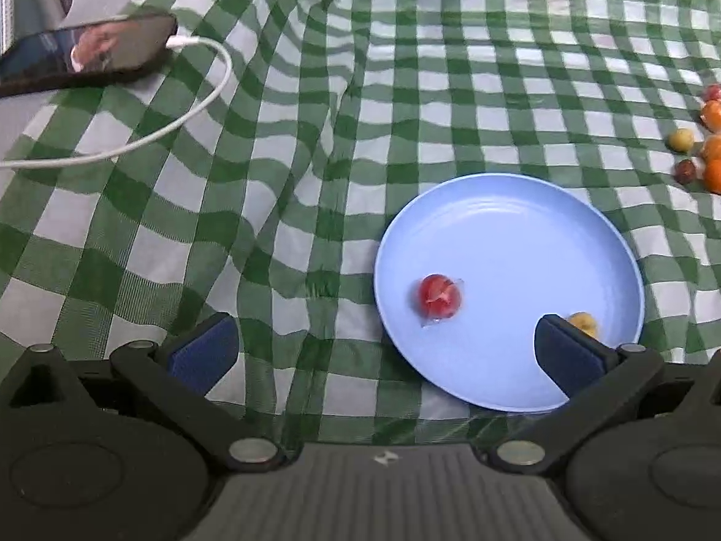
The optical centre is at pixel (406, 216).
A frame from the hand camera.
Report the vector from the camera to the phone as three numbers in cm, with axes x right, y down, z forward.
[-18.3, -10.6, 25.7]

